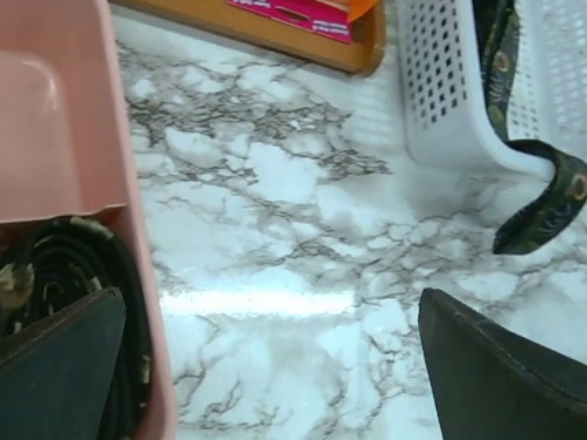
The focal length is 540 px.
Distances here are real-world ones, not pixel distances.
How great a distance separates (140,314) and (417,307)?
9.87 inches

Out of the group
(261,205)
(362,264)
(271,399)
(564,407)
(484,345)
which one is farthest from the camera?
(362,264)

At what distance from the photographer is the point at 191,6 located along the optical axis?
0.348 metres

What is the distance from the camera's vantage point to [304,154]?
0.397 meters

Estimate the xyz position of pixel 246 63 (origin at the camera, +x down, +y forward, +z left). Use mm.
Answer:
(-112, 388, 34)

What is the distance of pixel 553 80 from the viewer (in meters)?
0.557

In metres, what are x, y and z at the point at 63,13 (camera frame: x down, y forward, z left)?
(-0.101, 0.262, 0.112)

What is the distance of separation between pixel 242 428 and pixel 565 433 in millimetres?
286

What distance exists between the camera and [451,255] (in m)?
0.452

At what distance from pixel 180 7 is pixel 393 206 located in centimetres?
21.5

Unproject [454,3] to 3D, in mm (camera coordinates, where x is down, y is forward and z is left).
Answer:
(-150, 376, -112)

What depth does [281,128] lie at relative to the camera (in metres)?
0.391

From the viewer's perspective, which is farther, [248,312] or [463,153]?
[463,153]

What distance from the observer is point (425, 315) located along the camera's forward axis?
143mm

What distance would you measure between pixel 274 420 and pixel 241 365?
0.042 meters

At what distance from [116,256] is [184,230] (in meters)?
0.101

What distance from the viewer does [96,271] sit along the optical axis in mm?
240

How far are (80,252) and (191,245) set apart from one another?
10.5cm

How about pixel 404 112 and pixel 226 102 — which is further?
pixel 404 112

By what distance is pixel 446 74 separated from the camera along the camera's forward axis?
38.6cm

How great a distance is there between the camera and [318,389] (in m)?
0.361

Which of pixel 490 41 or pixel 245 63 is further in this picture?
pixel 490 41

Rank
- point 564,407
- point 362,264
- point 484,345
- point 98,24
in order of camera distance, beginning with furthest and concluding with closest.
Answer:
point 362,264, point 98,24, point 484,345, point 564,407
